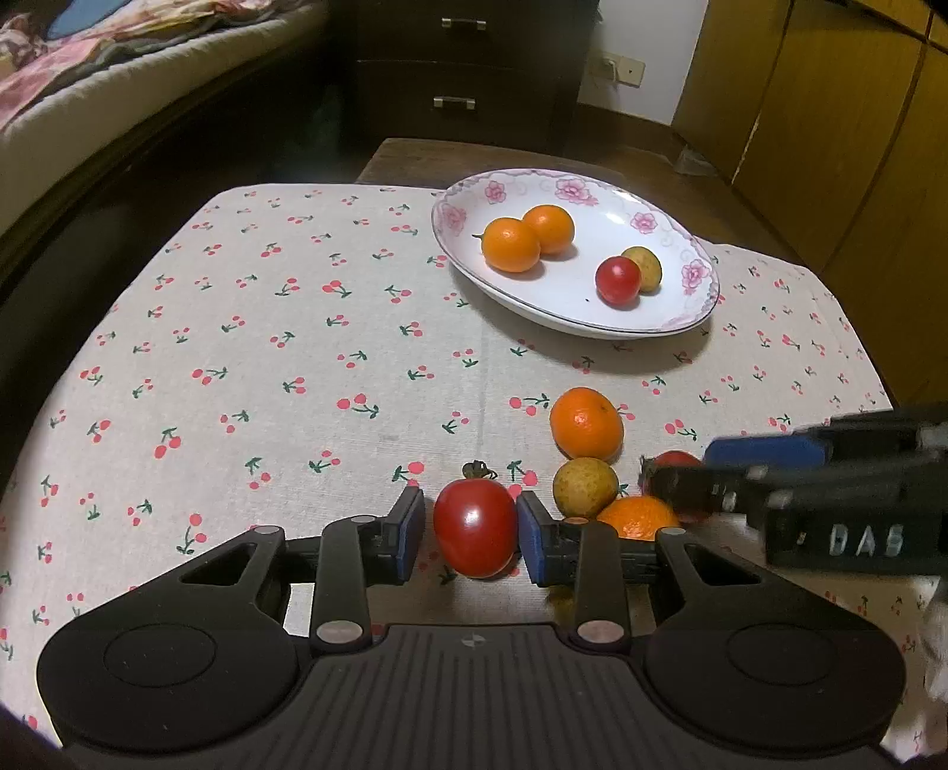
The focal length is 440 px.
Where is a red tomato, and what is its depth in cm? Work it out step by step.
Pixel: (476, 528)
Edge pixels: (475, 477), (475, 578)
Size in pixels = 578 - 477 = 101 px
Physical size ≈ 3.4 cm
Distance from the camera = focal length * physical size / size in pixels = 440 * 3.4 / 101 = 14.8 cm
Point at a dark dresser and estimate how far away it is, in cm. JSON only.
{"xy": [463, 71], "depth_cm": 77.8}
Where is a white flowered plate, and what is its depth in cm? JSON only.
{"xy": [682, 273], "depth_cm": 27.0}
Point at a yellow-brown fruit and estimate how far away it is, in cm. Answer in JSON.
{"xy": [585, 487], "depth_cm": 16.3}
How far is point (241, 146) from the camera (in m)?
0.454
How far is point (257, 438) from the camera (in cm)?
17.9
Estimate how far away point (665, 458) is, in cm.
17.1
